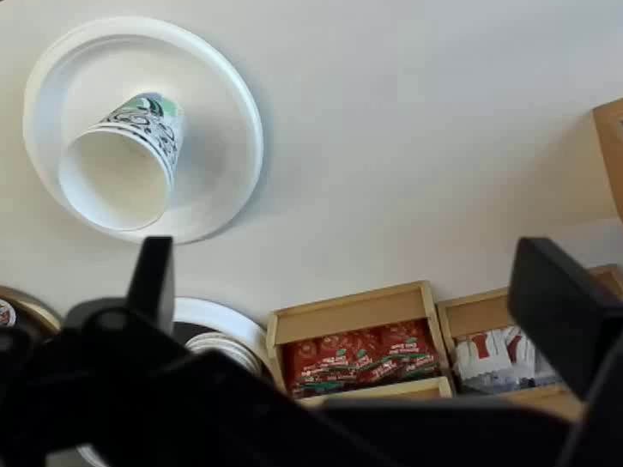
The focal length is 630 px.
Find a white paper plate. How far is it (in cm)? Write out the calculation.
Pixel: (121, 57)
Opposite edges: (22, 122), (262, 135)
Apparent size = sqrt((262 - 22)^2 + (135 - 122)^2) = 240 px
Real size ≈ 22.3 cm
Distance from the camera = focal length * real size / apparent size = 630 * 22.3 / 240 = 58.5 cm
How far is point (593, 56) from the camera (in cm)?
49.4
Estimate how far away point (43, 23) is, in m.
0.561
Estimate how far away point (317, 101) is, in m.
0.549
